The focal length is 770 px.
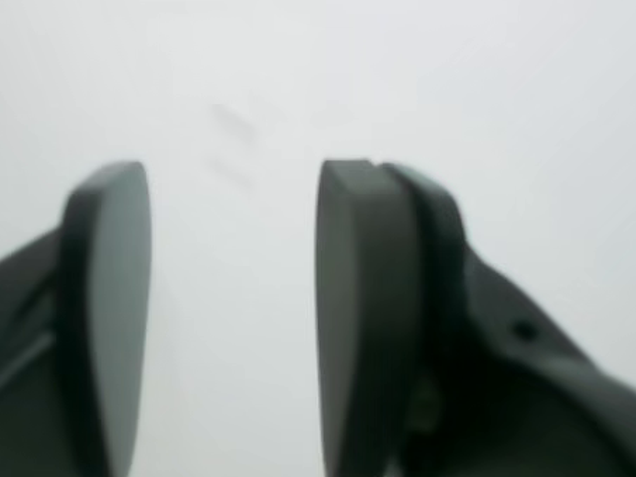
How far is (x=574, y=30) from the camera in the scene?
22.8cm

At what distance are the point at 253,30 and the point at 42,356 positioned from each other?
16.3 centimetres

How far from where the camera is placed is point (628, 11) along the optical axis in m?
0.23

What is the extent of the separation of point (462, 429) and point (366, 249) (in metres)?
0.02

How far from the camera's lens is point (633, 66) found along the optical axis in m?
0.22

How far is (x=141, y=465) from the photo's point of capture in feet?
0.59

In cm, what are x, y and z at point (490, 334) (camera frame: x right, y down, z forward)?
(1.8, 1.0, 8.4)

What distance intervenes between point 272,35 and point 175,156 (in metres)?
0.05

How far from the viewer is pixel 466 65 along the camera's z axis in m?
0.22

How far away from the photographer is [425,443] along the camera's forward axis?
9.4cm

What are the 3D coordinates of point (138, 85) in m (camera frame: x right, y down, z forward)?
(-0.053, -0.045, 0.221)

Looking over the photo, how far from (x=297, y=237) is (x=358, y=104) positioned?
4.4cm

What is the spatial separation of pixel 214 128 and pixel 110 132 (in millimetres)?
30

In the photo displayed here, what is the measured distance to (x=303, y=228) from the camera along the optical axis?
203 millimetres

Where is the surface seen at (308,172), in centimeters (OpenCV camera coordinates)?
(-0.3, -1.8, 21.0)

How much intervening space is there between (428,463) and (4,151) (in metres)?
0.17

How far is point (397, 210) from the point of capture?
0.306 ft

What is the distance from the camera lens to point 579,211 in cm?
20.7
